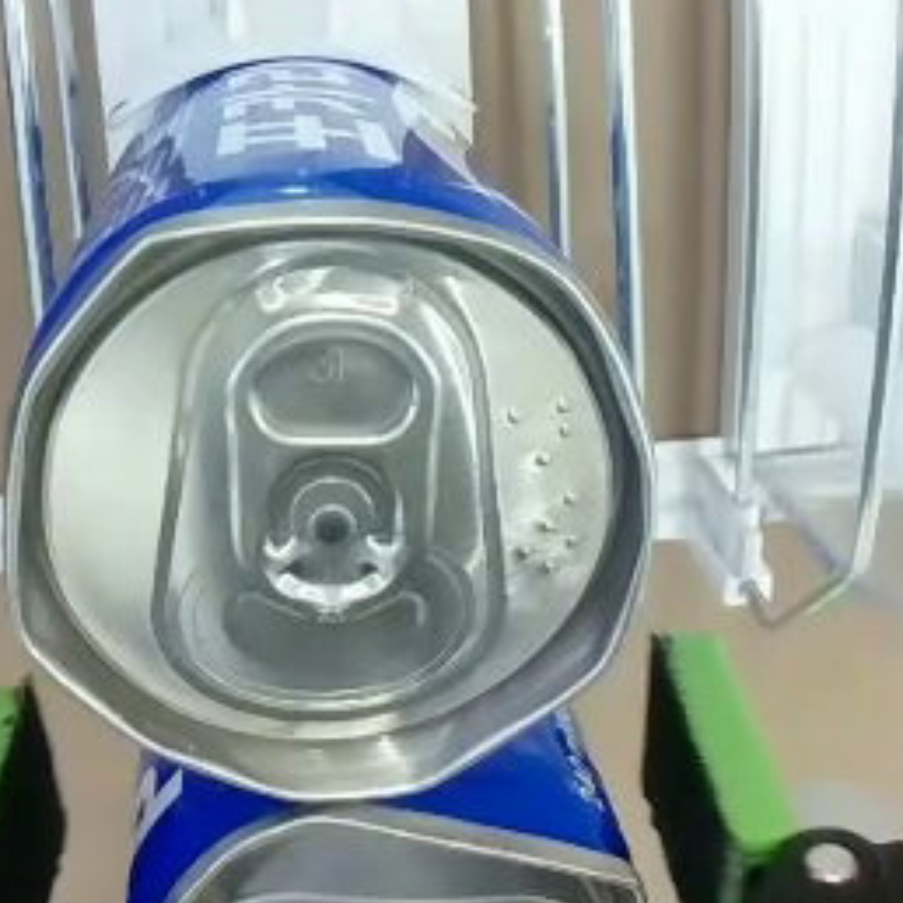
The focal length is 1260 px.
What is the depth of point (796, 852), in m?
0.099
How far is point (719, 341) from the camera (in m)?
0.242
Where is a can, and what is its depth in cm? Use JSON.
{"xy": [330, 467], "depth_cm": 9.3}
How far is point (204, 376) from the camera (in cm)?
9.0
